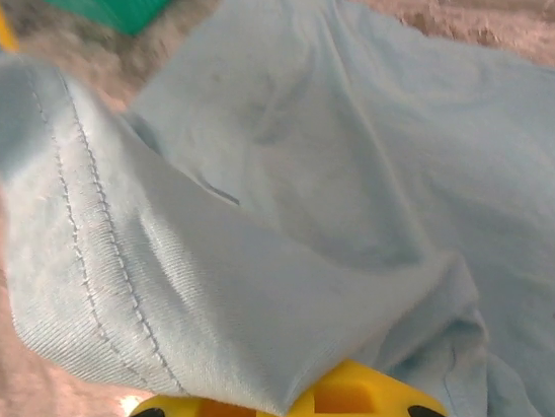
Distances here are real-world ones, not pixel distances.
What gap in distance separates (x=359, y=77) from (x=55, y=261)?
1.155 feet

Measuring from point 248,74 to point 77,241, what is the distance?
37.1cm

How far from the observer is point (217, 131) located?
1.269 ft

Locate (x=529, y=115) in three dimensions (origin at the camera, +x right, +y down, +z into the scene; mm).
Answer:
(190, -70, 295)

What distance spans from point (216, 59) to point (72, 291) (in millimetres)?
409

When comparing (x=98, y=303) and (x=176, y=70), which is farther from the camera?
(x=176, y=70)

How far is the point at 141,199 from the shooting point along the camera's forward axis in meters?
0.074

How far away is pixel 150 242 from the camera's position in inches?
2.80

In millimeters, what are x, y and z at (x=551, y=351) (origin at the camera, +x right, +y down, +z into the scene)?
(154, 80, 218)

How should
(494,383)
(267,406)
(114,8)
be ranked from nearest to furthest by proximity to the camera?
(267,406), (494,383), (114,8)

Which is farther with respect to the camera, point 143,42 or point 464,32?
point 143,42

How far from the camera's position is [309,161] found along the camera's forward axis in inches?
13.57

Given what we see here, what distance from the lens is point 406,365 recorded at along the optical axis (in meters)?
0.224

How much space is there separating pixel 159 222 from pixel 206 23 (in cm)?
45.5

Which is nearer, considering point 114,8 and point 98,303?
point 98,303

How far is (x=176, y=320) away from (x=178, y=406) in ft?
0.047

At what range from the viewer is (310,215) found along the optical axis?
0.322 metres

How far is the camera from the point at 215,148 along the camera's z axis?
37.8 centimetres

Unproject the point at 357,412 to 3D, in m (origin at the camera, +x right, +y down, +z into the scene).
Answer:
(0.015, 0.038, 0.072)

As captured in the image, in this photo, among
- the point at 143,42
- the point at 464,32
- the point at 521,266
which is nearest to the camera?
the point at 521,266

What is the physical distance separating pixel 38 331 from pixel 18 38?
25.55 inches

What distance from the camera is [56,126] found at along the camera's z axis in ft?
0.274

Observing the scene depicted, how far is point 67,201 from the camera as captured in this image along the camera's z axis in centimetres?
7.5
